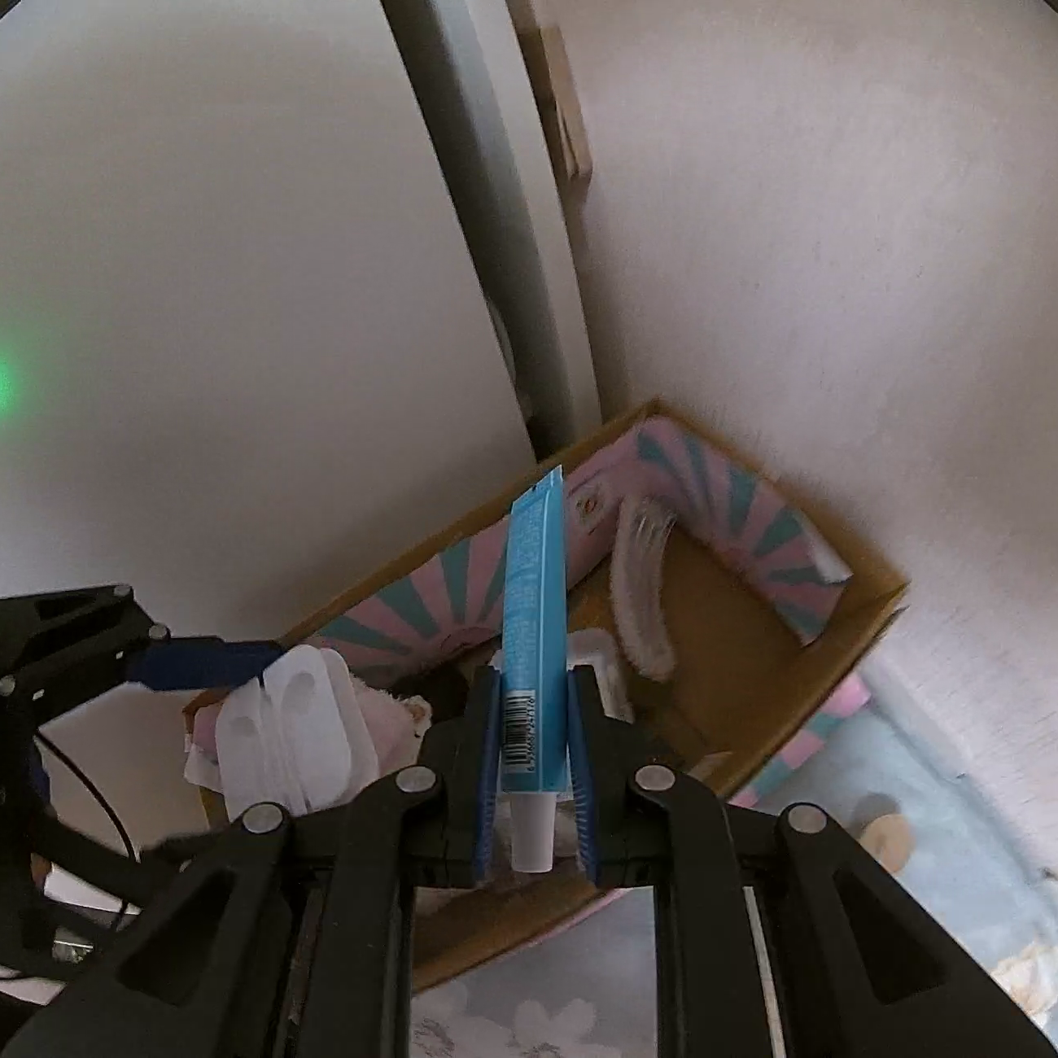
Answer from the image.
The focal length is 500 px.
As far as I can tell, the blue tube is 12 centimeters from the camera.
